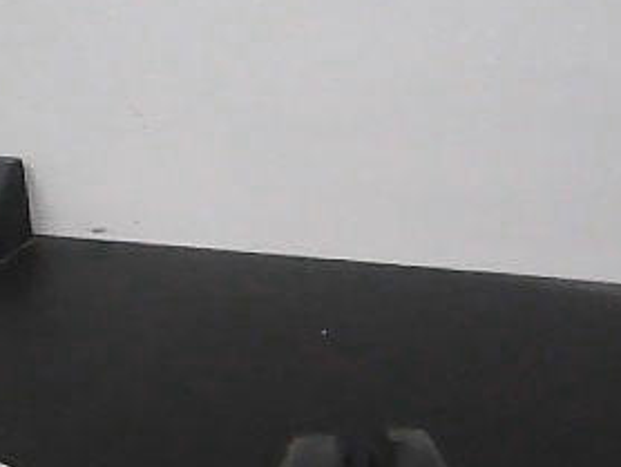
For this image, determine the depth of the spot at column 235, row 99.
Approx. 86 centimetres.
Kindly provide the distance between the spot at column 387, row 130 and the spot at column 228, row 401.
Approx. 26 centimetres.
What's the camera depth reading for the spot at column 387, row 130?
Approx. 84 centimetres.
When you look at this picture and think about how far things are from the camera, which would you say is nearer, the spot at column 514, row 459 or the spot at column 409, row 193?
The spot at column 514, row 459.
